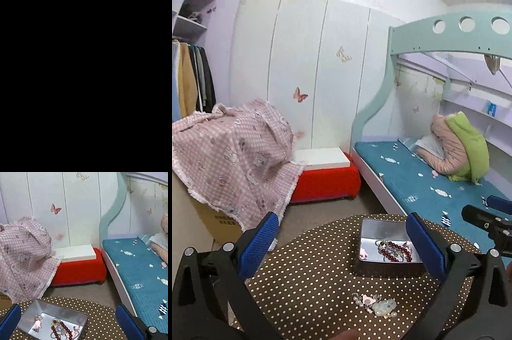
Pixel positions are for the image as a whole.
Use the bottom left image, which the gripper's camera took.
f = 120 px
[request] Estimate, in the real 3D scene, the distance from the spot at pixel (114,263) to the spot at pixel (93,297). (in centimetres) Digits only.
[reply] 44.8
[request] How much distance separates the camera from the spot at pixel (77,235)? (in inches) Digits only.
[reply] 57.3
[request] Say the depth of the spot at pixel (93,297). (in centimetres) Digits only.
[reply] 123.9
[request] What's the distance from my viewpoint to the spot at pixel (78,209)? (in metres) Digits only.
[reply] 1.305
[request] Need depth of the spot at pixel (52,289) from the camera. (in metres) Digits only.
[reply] 1.356
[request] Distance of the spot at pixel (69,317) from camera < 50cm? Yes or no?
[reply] Yes
